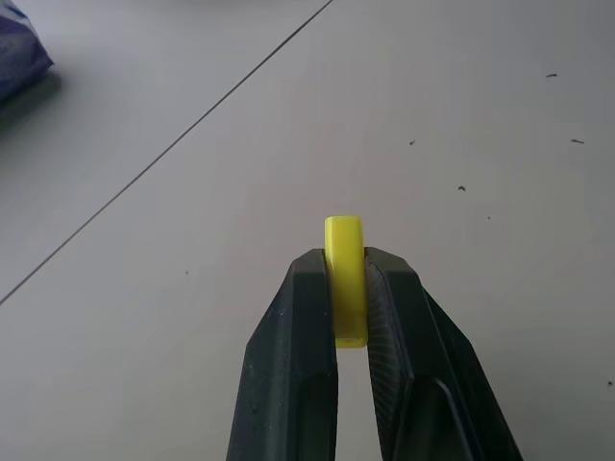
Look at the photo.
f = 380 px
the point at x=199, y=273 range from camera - 157 millimetres
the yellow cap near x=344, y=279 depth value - 89 millimetres
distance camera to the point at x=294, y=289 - 73 millimetres
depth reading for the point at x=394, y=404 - 64 millimetres
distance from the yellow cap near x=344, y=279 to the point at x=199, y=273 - 87 millimetres
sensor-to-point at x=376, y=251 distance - 91 millimetres
